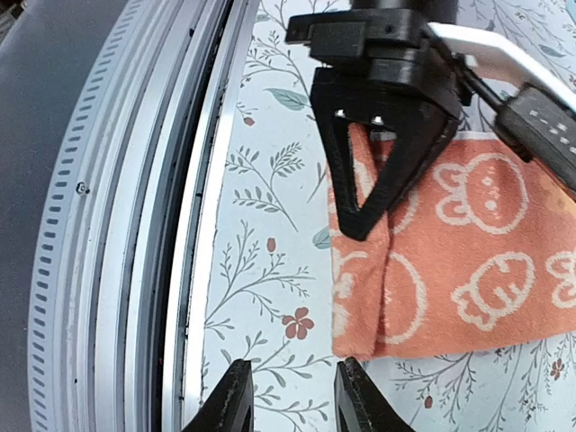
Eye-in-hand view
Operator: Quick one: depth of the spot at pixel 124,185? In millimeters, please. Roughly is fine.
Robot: Approx. 207 mm.
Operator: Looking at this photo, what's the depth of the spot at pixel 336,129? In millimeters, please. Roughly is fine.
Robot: Approx. 147 mm.
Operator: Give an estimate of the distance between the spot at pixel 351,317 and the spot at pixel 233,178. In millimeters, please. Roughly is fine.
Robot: Approx. 113 mm.
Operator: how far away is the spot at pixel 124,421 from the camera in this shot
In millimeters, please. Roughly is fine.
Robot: Approx. 163 mm.
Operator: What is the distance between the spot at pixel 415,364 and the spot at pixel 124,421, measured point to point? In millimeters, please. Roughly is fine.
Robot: Approx. 201 mm.
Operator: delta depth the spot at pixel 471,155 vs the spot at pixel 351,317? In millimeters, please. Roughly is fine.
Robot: Approx. 28 mm.
